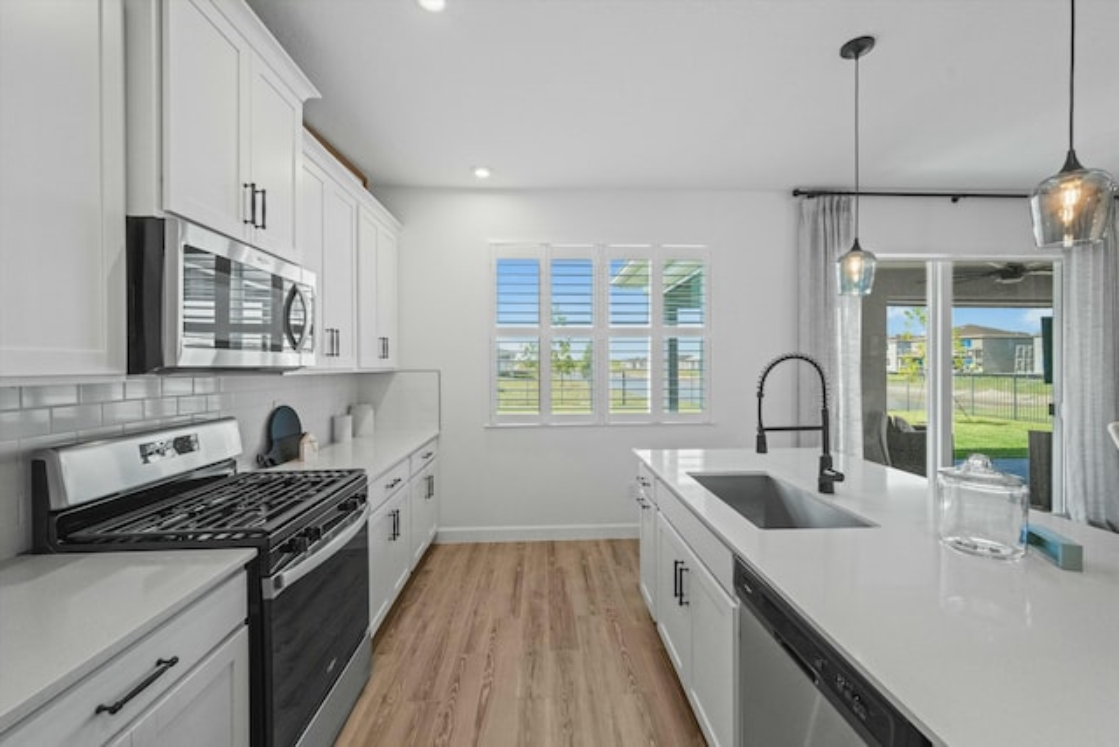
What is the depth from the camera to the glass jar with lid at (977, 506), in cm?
124.6
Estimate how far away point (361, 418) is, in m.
3.68
